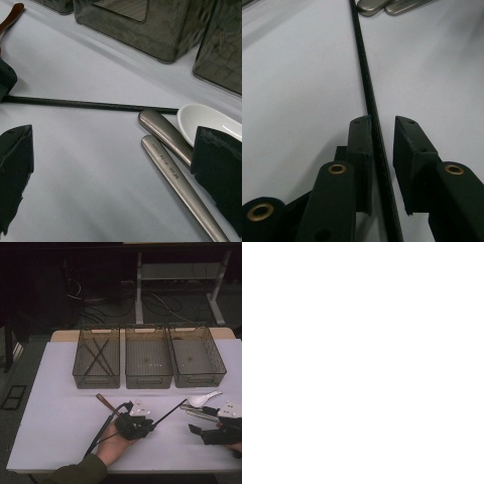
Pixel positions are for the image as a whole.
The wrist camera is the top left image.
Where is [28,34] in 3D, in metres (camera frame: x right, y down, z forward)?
(-0.116, -0.109, 0.263)

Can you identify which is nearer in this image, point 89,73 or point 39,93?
point 39,93

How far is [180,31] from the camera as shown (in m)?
0.20

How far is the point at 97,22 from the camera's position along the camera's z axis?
258 mm

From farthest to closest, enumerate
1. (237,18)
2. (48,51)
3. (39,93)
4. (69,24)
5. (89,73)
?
(69,24) → (48,51) → (89,73) → (39,93) → (237,18)

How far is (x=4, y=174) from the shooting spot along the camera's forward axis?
0.06 m

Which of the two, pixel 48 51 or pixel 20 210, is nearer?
pixel 20 210

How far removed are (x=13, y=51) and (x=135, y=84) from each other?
14.8cm

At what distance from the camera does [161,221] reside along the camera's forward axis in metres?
0.13

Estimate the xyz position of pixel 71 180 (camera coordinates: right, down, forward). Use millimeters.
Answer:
(-32, 39, 139)

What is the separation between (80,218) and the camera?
12.4cm

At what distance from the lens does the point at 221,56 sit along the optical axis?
0.621ft

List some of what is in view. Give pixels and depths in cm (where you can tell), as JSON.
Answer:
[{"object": "brown wooden spoon", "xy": [0, 32], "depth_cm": 24.7}, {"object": "chopstick", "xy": [79, 103], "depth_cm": 18.4}, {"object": "white spoon", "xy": [230, 131]}]

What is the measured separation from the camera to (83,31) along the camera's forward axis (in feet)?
0.88

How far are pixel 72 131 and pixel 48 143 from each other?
2.1 centimetres

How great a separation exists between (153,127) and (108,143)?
35mm

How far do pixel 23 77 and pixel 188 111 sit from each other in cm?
15.5

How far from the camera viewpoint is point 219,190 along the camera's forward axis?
0.08m
